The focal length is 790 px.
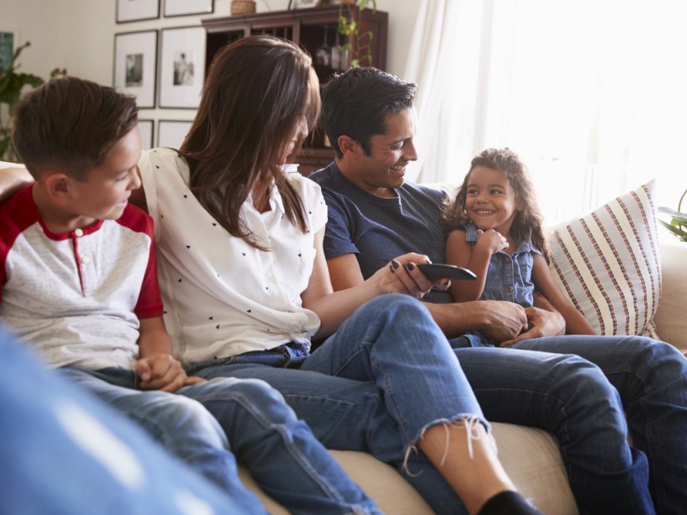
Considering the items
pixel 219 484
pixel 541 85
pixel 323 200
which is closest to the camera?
pixel 219 484

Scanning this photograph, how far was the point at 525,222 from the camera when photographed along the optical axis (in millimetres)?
2107

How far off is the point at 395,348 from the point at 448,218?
839 mm

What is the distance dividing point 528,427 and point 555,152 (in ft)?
8.83

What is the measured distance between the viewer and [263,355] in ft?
4.83

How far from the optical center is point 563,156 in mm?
3954

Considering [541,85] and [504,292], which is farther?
[541,85]

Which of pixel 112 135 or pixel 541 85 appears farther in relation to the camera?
pixel 541 85

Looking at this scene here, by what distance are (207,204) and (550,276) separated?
3.71ft

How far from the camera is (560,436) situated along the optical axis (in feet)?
4.87

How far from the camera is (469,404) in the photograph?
122 cm

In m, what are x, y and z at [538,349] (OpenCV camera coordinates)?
(0.43, 0.20, 1.77)

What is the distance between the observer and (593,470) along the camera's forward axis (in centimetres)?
141

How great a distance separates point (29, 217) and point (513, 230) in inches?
51.1

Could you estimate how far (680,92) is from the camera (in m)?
3.58

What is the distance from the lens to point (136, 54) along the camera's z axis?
20.1 ft

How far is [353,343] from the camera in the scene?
1.39 metres

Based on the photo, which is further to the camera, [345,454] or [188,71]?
[188,71]

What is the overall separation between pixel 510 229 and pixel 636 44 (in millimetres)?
2010

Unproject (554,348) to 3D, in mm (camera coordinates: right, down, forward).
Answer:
(464, 201, 1748)

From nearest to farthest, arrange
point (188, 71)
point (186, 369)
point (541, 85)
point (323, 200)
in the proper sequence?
point (186, 369), point (323, 200), point (541, 85), point (188, 71)

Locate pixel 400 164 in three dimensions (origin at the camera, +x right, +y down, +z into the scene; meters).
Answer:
(0.14, -0.23, 1.99)

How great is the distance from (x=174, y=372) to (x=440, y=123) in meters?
3.38
